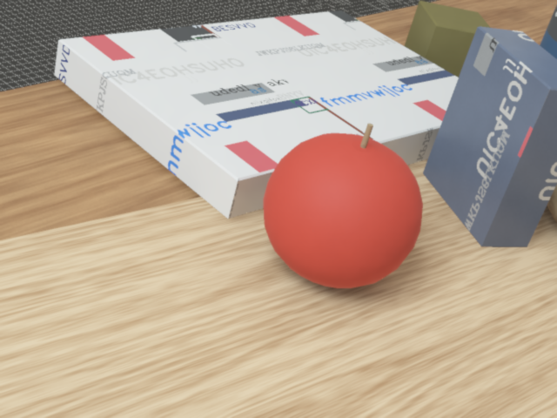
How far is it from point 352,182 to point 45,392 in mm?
136

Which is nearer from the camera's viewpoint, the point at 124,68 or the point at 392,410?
the point at 392,410

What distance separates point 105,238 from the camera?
375mm

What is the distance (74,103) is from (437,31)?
0.244 m

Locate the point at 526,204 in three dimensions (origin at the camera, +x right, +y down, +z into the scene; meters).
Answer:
(0.119, -0.002, 0.435)

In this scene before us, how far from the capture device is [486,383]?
1.164 ft

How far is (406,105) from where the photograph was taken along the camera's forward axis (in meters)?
0.512

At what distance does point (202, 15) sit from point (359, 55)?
184.2cm

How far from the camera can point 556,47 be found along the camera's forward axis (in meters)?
0.525

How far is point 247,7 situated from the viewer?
8.112 ft

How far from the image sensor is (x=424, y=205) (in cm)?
46.4

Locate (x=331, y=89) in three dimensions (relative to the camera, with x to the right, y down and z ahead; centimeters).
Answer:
(2.9, -6.7, 50.6)

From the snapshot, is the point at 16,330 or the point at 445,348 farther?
the point at 445,348

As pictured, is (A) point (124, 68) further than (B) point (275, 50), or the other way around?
(B) point (275, 50)

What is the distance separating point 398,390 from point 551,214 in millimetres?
194

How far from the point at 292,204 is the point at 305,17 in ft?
0.890

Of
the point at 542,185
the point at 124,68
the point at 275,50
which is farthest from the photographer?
the point at 275,50

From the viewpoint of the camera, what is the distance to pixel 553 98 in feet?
1.317

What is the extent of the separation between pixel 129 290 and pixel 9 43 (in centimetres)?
170.3

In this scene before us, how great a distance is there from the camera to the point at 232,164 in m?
0.408

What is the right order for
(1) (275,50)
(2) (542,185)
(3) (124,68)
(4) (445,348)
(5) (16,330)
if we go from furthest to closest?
(1) (275,50)
(3) (124,68)
(2) (542,185)
(4) (445,348)
(5) (16,330)

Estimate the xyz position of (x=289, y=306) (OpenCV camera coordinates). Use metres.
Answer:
(0.004, 0.039, 0.366)

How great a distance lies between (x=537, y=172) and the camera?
1.393ft
